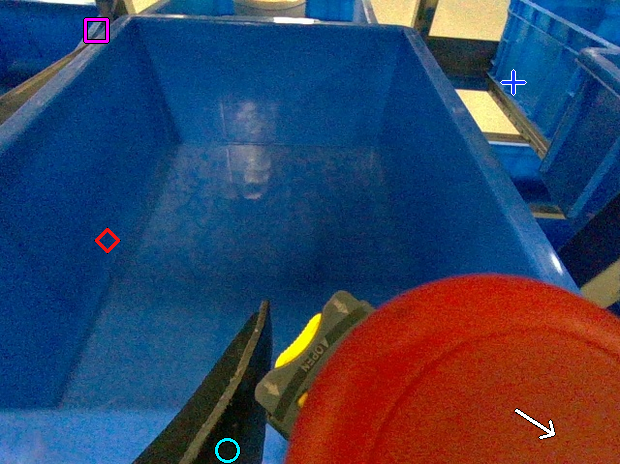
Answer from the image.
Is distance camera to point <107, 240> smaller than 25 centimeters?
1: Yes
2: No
2
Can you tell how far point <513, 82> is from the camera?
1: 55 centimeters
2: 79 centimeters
2
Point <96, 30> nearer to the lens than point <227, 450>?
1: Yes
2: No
2
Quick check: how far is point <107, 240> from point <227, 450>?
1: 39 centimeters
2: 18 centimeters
1
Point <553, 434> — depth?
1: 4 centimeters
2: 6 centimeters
2
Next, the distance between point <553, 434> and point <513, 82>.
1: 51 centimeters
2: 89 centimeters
2
